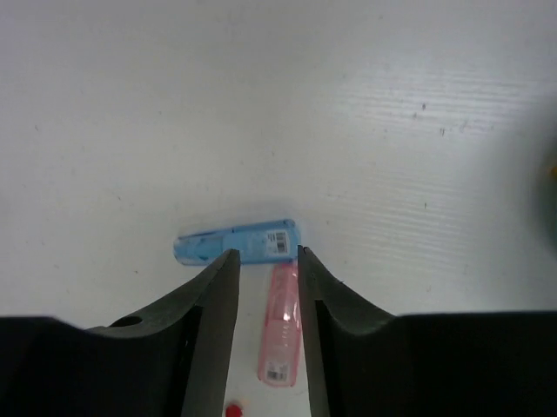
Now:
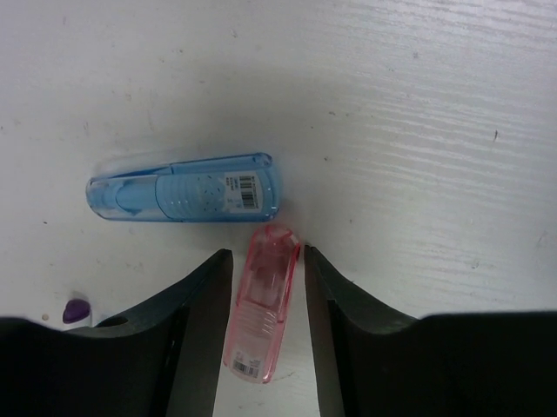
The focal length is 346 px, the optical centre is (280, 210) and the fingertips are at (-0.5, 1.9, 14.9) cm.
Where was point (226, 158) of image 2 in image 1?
[267, 222]
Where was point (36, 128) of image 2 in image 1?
[144, 207]
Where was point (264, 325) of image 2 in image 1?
[287, 336]
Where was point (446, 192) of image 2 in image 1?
[401, 240]
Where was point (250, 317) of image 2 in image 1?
[277, 332]
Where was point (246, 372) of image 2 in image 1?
[277, 378]
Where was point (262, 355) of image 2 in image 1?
[288, 361]
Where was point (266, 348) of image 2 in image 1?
[290, 356]
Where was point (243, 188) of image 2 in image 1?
[278, 240]
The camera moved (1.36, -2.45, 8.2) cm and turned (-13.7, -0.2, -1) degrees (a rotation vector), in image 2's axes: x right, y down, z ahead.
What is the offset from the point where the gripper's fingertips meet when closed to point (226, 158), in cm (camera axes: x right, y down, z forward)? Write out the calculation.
Same point in image 1: (267, 222)
Lens distortion: small
Without the rotation = (267, 222) rotated by (13.7, 0.2, 1) degrees = (268, 138)
Disparity in x = 268 - 226 = 42 px
Pixels from centre = 268 - 280 = -12 px
Depth = (focal length * move right - pixels from centre * move ahead) / disparity = (346 * 1.36 - (-12) * 8.2) / 42 = (470.56 - (-98.4)) / 42 = 568.96 / 42 = 13.5 cm
Right of the camera = (x - centre x) * depth / focal length = (226 - 280) * 13.5 / 346 = -2.1 cm
Down from the camera = (y - centre y) * depth / focal length = (158 - 210) * 13.5 / 346 = -2.0 cm
Offset = (right, down, depth) - fingertips = (-2.1, -2.0, 13.5) - (-0.5, 1.9, 14.9) = (-1.6, -3.9, -1.4) cm
Between the fingers? no
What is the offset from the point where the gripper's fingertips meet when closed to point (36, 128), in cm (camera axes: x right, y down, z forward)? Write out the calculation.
Same point in image 1: (144, 207)
Lens distortion: small
Without the rotation = (144, 207) rotated by (13.7, 0.2, 1) degrees = (142, 120)
Disparity in x = 142 - 36 = 106 px
Pixels from centre = 142 - 280 = -138 px
Depth = (focal length * move right - pixels from centre * move ahead) / disparity = (346 * 1.36 - (-138) * 8.2) / 106 = (470.56 - (-1131.6)) / 106 = 1602.16 / 106 = 15.1 cm
Right of the camera: about -10.8 cm
Down from the camera: about -3.7 cm
Offset = (right, down, depth) - fingertips = (-10.8, -3.7, 15.1) - (-0.5, 1.9, 14.9) = (-10.3, -5.6, 0.2) cm
Between the fingers? no
